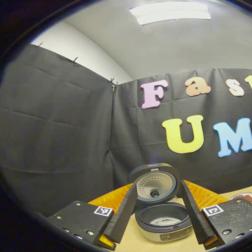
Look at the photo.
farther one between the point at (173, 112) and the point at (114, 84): the point at (114, 84)
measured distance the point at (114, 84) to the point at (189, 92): 99.4 centimeters
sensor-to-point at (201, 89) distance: 83.5 centimeters
